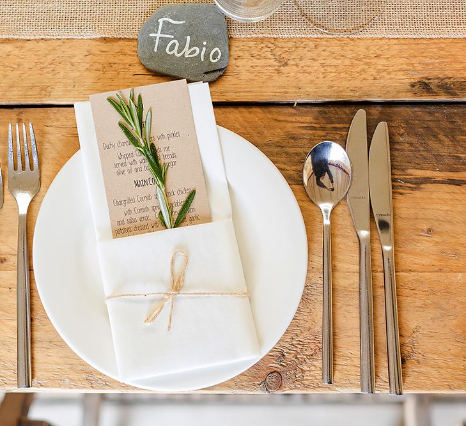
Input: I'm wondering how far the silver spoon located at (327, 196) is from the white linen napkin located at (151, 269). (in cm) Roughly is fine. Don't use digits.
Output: Sixteen centimetres.
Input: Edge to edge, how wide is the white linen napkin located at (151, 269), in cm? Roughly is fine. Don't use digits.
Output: Ten centimetres.
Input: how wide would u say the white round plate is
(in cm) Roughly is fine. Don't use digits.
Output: Twenty-one centimetres.
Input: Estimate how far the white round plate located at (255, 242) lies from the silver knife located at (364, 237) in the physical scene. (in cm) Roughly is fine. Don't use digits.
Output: Nine centimetres.
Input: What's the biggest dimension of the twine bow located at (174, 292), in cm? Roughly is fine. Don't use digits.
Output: Eleven centimetres.
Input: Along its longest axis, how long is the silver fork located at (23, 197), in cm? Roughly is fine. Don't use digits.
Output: Twenty-one centimetres.
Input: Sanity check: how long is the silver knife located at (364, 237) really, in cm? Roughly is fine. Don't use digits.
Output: Twenty-three centimetres.
